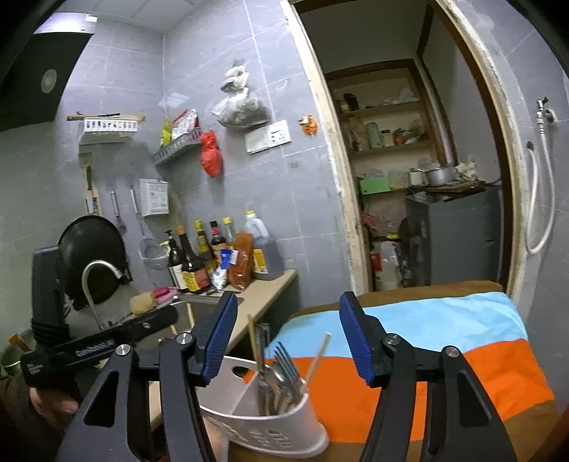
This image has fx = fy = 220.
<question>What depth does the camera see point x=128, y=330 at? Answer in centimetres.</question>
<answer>11.1</answer>
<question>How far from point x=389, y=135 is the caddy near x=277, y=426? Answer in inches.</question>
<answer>83.3</answer>
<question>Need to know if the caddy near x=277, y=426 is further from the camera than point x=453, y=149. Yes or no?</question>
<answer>No</answer>
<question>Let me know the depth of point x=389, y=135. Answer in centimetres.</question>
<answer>167.0</answer>
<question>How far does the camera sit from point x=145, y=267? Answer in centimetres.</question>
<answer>77.4</answer>
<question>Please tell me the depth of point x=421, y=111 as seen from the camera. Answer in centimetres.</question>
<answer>145.3</answer>
